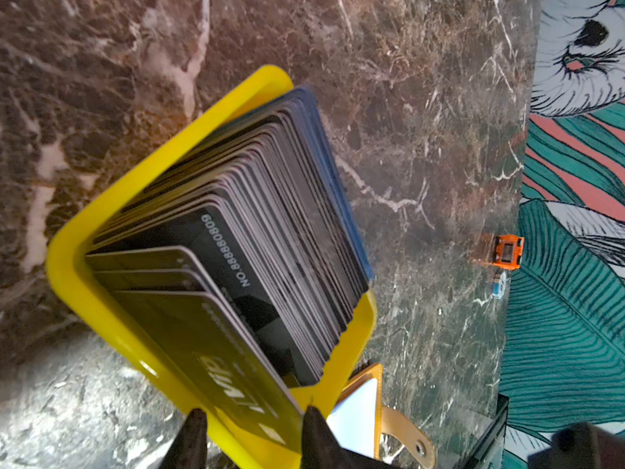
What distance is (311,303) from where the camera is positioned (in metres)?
0.124

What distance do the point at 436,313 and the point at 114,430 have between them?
32.8cm

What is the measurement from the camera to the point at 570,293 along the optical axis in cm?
65.2

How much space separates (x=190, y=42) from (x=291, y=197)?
0.248ft

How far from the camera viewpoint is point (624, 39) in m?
0.617

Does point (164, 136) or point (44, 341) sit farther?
point (164, 136)

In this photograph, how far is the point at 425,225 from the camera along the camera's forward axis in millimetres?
326

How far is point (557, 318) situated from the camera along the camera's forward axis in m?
0.663

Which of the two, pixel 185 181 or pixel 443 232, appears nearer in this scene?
pixel 185 181

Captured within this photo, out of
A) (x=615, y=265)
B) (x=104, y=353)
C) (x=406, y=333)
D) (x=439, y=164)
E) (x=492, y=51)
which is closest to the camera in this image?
(x=104, y=353)

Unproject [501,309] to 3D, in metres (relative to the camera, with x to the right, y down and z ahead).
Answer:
(0.299, 0.116, 0.596)

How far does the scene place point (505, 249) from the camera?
0.520m

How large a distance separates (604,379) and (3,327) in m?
0.808

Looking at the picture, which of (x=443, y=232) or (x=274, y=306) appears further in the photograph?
(x=443, y=232)

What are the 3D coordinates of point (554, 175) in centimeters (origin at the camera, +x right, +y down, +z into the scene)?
(41.6, -9.6, 66.5)

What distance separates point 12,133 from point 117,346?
68 mm

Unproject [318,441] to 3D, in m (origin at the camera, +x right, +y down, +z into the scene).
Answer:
(0.001, 0.047, 0.078)

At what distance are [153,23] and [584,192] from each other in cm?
73.1

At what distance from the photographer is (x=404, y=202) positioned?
28.7cm

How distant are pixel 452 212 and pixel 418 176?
0.095 metres

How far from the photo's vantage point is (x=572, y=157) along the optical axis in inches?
25.66

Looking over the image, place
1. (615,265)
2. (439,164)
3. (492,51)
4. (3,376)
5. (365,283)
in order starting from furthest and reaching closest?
1. (615,265)
2. (492,51)
3. (439,164)
4. (365,283)
5. (3,376)

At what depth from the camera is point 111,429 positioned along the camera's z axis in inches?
4.35
